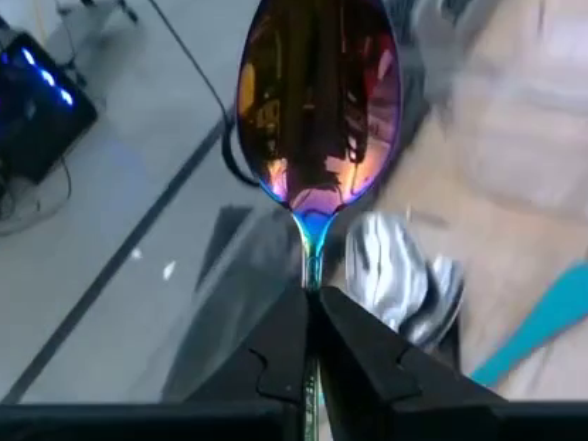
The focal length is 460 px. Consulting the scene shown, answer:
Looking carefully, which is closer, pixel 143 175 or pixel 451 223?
pixel 451 223

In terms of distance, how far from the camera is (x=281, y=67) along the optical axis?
108 millimetres

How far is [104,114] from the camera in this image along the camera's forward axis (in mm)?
2133

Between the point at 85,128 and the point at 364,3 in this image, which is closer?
the point at 364,3

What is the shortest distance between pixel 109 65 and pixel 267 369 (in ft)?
8.630

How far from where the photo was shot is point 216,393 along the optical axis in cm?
6.0

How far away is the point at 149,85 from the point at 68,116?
399 mm

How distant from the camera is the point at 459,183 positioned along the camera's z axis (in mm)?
275

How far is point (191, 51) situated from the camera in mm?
2139

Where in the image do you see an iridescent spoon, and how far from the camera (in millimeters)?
(319, 97), 108 millimeters

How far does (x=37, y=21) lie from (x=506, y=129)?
314.3 cm

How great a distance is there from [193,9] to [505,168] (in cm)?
242.8

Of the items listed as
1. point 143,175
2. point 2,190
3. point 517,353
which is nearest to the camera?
point 517,353

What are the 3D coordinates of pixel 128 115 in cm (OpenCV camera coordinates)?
(-75.8, -47.9, 204.8)

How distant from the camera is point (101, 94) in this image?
7.354 feet

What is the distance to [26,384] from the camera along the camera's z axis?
1.433m

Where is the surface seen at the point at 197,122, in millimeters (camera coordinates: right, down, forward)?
(-390, -395, 1833)

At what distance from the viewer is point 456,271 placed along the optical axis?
24.5 cm
